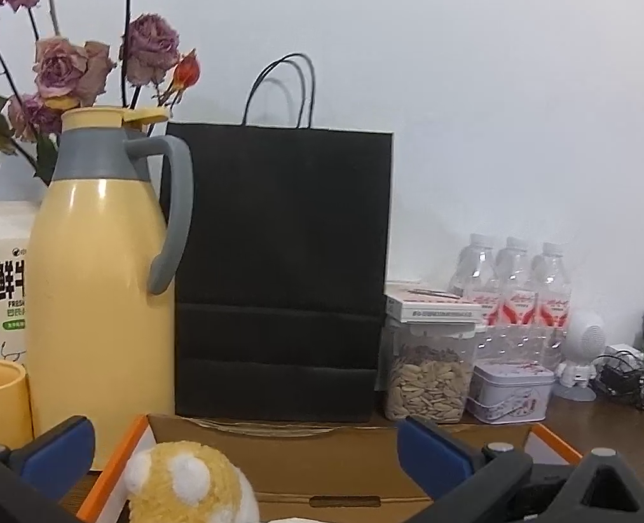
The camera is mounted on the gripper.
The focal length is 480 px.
Query: Need the closer of point (157, 33) and point (636, 278) to the camera.
Result: Point (157, 33) and point (636, 278) differ in depth, and the closer of them is point (157, 33).
Query: Point (641, 417) or point (171, 489), which one's closer?
Result: Between point (171, 489) and point (641, 417), the one closer to the camera is point (171, 489).
Query: What is the depth value of point (27, 153) in inches?
Result: Along the camera's viewing axis, point (27, 153) is 17.2 in out.
Query: When you look at this photo, can you tell me which of the two, point (106, 246) or point (274, 215), is positioned farther away from the camera that took it?
Result: Between point (274, 215) and point (106, 246), the one that lies farther from the camera is point (274, 215).
Query: Between point (636, 278) and point (274, 215), what's the distance in inches?
Result: distance from point (636, 278) to point (274, 215) is roughly 25.9 in
Query: What is the Euclidean distance between point (171, 489) and point (106, 246) in inches?
Result: The Euclidean distance from point (171, 489) to point (106, 246) measures 8.3 in.
Query: how far away is point (641, 417) from point (27, 153)
Use inches.
Result: Point (27, 153) and point (641, 417) sit about 34.6 in from each other.
